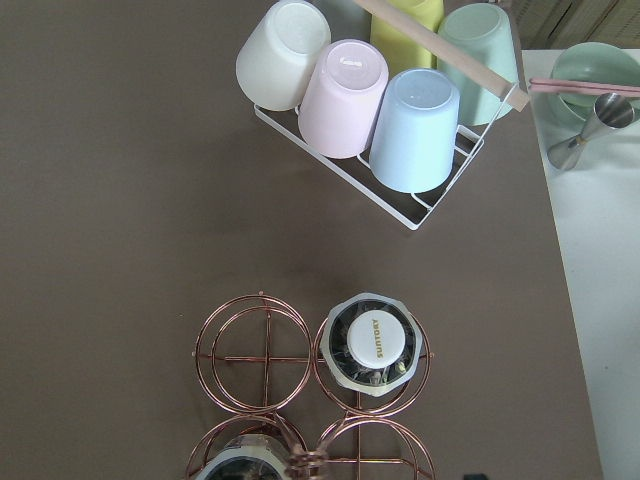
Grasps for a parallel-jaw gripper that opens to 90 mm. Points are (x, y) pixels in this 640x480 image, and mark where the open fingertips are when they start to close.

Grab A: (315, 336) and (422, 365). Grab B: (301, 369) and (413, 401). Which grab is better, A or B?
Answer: A

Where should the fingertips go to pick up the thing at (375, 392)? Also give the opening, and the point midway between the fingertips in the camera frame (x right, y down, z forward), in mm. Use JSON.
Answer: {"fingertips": [[337, 296], [405, 390]], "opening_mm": 90, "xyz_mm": [40, 80, 371]}

